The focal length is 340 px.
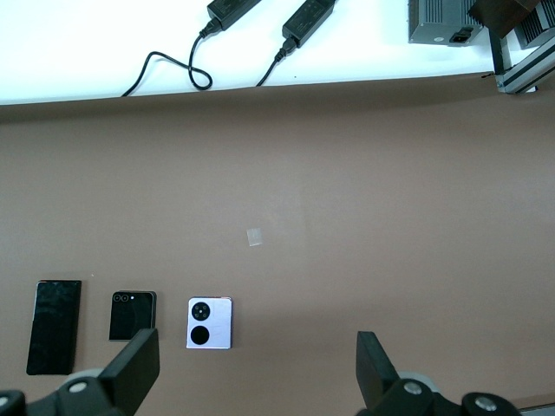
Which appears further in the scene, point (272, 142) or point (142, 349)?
point (272, 142)

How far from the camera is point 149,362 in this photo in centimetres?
14.1

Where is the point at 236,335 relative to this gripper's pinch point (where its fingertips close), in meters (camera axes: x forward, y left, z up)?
(0.421, 0.066, -0.155)

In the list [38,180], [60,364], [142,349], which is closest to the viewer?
[142,349]

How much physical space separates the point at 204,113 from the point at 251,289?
0.339 m

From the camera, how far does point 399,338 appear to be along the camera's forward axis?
0.589m

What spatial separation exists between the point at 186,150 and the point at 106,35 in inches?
11.27

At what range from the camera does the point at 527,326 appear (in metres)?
0.595

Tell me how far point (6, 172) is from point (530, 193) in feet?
3.191

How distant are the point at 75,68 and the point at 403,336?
79.2 cm

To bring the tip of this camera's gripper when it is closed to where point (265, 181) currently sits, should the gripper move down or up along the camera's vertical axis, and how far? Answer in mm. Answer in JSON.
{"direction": "up", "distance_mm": 118}

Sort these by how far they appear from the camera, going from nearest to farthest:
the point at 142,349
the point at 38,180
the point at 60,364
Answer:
the point at 142,349
the point at 60,364
the point at 38,180

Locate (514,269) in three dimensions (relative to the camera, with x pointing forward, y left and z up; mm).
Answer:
(606, -427, -104)

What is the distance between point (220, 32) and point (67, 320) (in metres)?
0.604

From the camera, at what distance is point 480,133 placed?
0.638 metres

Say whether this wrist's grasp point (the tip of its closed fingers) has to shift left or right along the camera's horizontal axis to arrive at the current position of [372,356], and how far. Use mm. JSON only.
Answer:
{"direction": "right", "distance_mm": 45}

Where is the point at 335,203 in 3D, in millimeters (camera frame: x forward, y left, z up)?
(616, -100, 16)

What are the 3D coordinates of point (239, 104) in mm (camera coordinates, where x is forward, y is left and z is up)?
(636, 77, 204)

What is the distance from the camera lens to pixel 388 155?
24.75 inches

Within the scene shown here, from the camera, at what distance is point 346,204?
616 mm

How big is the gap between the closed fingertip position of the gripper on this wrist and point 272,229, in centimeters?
44.5

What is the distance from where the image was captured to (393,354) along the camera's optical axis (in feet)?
1.920

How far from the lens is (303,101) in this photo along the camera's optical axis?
63.9 cm

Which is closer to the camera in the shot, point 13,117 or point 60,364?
point 60,364

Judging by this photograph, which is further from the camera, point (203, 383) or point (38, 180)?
point (38, 180)

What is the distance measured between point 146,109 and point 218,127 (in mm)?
140

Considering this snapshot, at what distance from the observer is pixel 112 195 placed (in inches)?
24.05
